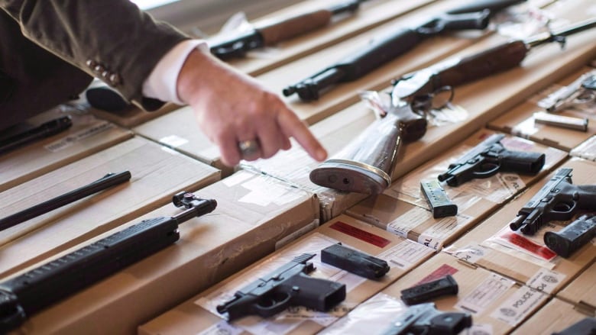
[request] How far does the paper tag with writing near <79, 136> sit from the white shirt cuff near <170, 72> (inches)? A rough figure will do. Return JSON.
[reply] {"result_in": 20}
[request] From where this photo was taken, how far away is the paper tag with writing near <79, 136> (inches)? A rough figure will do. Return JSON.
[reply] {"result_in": 72}
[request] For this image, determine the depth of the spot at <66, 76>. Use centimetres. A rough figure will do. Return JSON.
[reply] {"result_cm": 183}
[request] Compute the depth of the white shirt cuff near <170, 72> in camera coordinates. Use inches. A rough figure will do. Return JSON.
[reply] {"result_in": 55}
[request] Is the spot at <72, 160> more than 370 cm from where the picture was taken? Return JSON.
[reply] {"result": false}
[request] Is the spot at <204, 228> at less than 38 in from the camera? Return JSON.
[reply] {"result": false}
